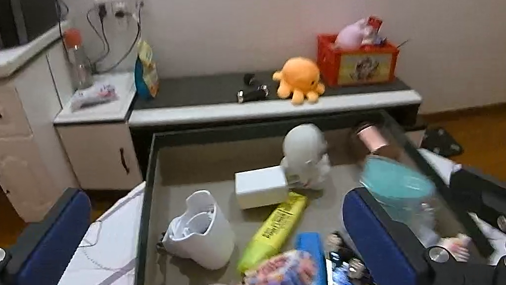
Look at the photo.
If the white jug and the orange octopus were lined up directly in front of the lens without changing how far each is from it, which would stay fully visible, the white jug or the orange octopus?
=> the white jug
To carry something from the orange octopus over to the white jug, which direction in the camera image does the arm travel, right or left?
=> left
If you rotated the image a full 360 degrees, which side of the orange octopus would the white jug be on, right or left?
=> left
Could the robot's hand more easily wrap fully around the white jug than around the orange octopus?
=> yes
